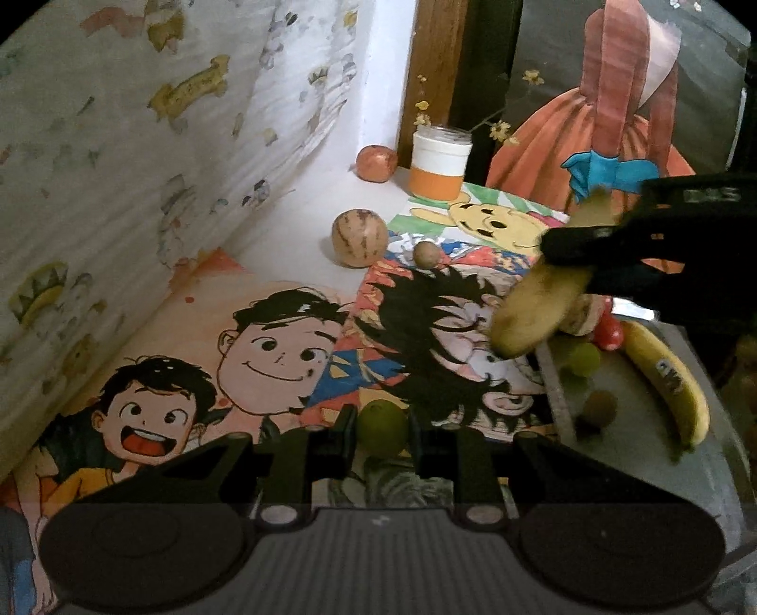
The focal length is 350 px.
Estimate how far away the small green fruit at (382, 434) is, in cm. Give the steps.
Real span ≈ 2.6 cm
Endpoints: (382, 399), (382, 459)
Span in the image = 459 - 399 = 60 px
Distance from the camera = focal length · real span / span in the image = 350 · 2.6 / 60 = 15.2 cm
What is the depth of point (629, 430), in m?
0.195
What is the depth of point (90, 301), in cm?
13.1
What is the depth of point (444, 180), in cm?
44.7
